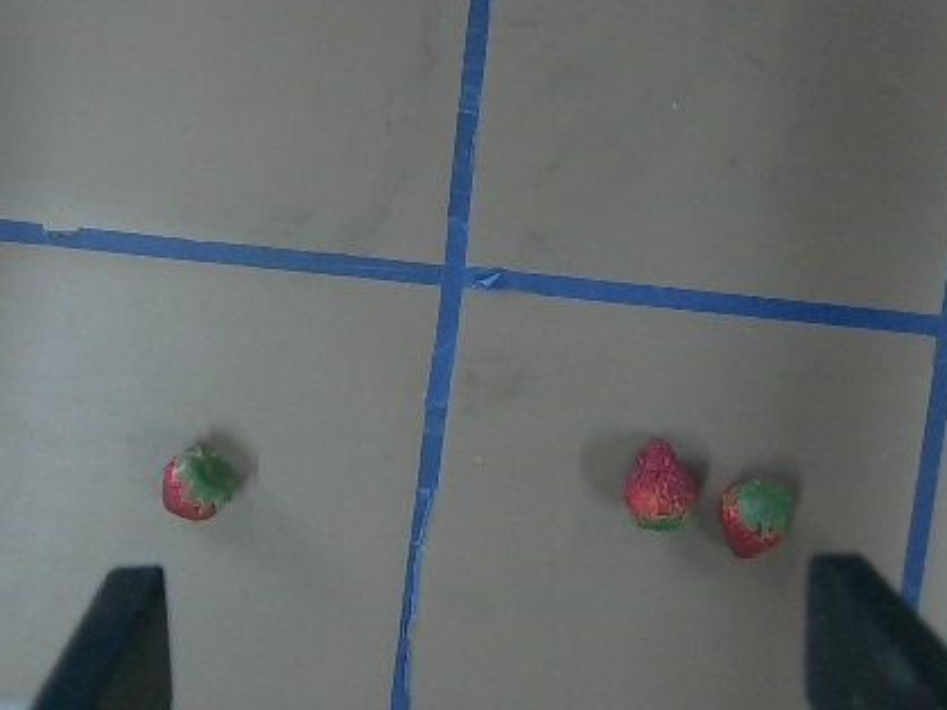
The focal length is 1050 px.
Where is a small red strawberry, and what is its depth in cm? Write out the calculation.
Pixel: (200, 480)
Edge pixels: (170, 511), (222, 458)
Apparent size = √((222 − 170)² + (511 − 458)²) = 74 px
True size ≈ 3.2 cm
Distance = focal length × true size ÷ apparent size = 1050 × 3.2 ÷ 74 = 45.4 cm
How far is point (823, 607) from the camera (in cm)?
14.0
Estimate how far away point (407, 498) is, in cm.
49.7
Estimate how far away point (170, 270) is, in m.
0.49
